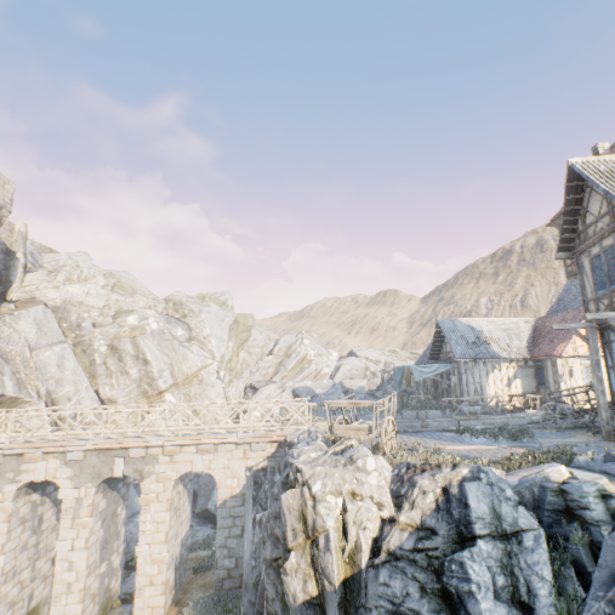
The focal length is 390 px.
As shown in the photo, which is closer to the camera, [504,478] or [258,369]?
[504,478]

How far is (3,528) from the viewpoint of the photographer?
16.4 m

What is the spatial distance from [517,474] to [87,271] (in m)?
37.6

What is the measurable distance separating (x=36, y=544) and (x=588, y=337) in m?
24.3

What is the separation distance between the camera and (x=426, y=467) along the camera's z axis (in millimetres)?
8769

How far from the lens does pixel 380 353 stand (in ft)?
172

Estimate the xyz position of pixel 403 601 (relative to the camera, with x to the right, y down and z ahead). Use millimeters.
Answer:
(1698, 5095, 6819)

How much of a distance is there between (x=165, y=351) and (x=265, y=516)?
81.2 ft

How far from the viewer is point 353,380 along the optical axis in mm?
38559

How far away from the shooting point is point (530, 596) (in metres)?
6.25

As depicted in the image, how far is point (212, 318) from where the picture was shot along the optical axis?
4056 cm

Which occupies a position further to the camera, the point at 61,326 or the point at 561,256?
the point at 61,326

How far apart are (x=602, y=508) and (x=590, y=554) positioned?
0.81m

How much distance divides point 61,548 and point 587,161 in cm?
2477

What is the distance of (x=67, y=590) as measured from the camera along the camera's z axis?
52.9ft

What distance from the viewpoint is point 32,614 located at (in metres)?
18.1

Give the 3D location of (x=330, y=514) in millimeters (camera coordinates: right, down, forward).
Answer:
(536, 4428, 8458)

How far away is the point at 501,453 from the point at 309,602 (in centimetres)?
686

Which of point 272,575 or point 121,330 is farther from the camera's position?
point 121,330

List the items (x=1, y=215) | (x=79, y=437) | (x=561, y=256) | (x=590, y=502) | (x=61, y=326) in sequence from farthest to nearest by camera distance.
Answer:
1. (x=61, y=326)
2. (x=1, y=215)
3. (x=79, y=437)
4. (x=561, y=256)
5. (x=590, y=502)

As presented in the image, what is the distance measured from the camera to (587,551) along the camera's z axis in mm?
6617

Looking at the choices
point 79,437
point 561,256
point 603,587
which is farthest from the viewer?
point 79,437

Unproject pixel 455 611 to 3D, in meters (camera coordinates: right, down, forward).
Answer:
(2.47, 5.02, 6.41)
